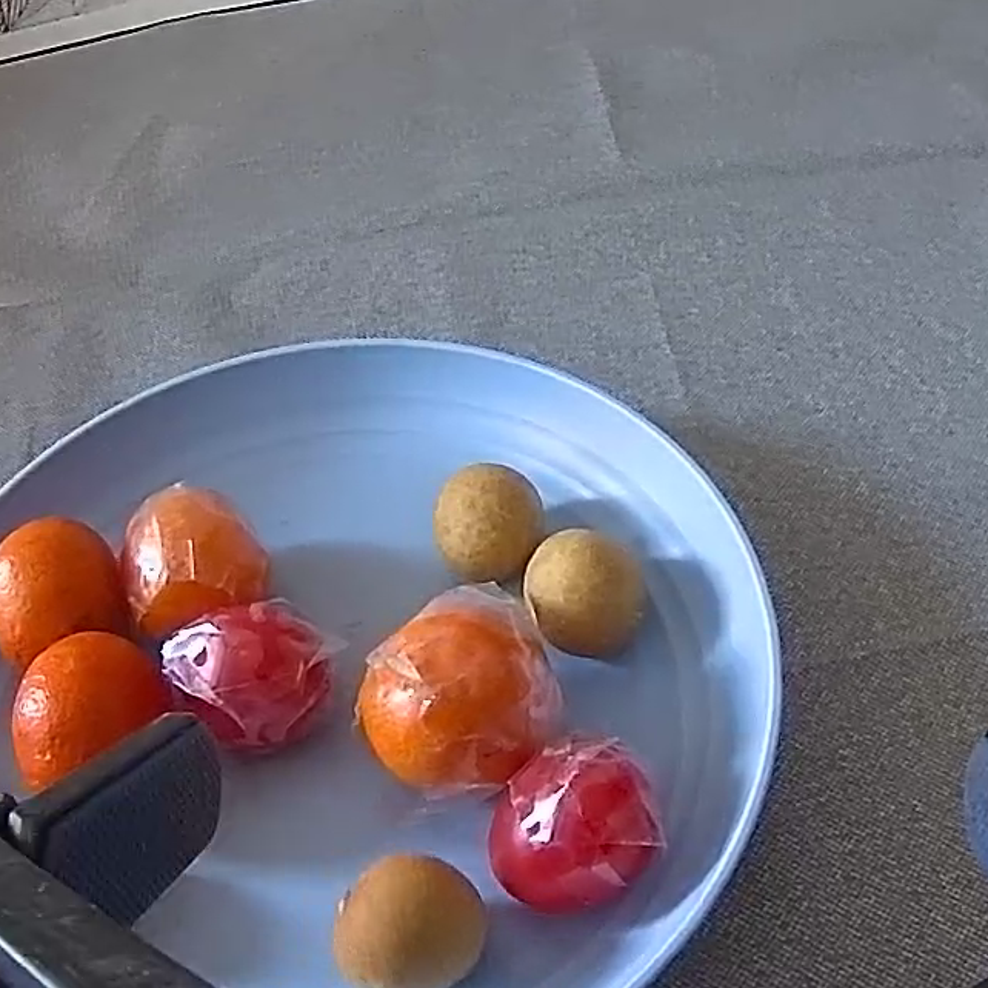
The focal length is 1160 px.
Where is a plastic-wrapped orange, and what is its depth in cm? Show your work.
Pixel: (463, 694)
Endpoints: (381, 760), (536, 635)
Apparent size = √((536 − 381)² + (760 − 635)²) = 199 px
Physical size ≈ 3.9 cm
Distance from the camera = focal length × physical size ÷ apparent size = 1160 × 3.9 ÷ 199 = 22.7 cm
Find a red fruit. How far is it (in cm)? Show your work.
Pixel: (574, 834)
Endpoints: (490, 854), (651, 796)
Apparent size = √((651 − 490)² + (854 − 796)²) = 171 px
Physical size ≈ 3.1 cm
Distance from the camera = focal length × physical size ÷ apparent size = 1160 × 3.1 ÷ 171 = 21.0 cm
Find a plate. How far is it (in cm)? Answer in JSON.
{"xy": [336, 445], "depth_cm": 29.3}
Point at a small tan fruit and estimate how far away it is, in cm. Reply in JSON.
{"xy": [413, 917], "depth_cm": 19.0}
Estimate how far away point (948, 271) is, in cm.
34.5
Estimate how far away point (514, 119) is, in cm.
41.9
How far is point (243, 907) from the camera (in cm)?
21.3
